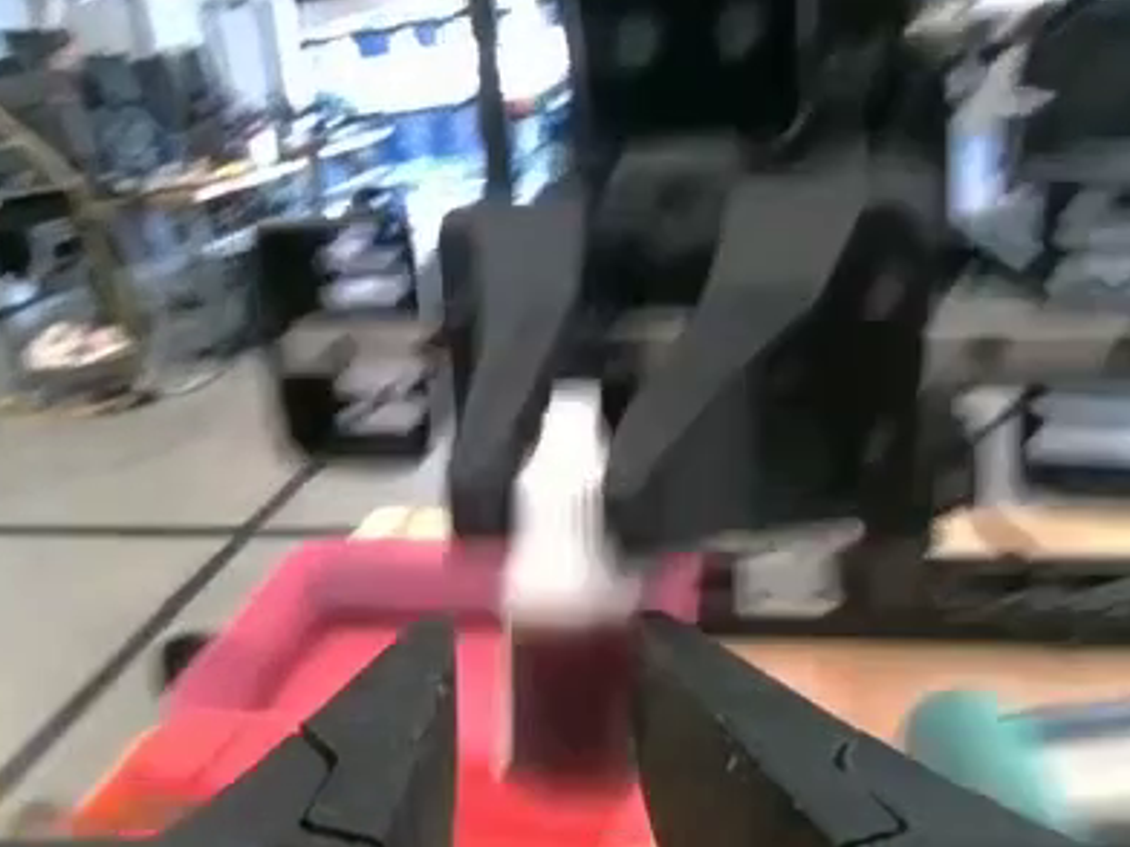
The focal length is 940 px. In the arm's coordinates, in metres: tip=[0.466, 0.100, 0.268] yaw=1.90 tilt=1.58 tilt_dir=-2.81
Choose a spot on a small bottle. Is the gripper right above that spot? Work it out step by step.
Small bottle: at (562, 622)
Where the gripper would land: (536, 644)
Gap right in the picture ≈ 0.003 m
Gap up in the picture ≈ 0.000 m
Picture right, in the arm's axes = (cos(yaw), sin(yaw)) = (cos(1.90), sin(1.90)) = (-0.323, 0.946)
Picture up, in the arm's axes = (-sin(yaw), cos(yaw)) = (-0.946, -0.323)
Move = gap right × picture right + gap up × picture up = 0.003 × (-0.323, 0.946) + 0.000 × (-0.946, -0.323) = (-0.001, 0.003) m
New position = tip + move = (0.466, 0.100) + (-0.001, 0.003) = (0.465, 0.103) m
Length of the move = √((-0.001)² + 0.003²) = 0.003 m
Lined up (within 0.02 m)? 0.003 < 0.02, so yes
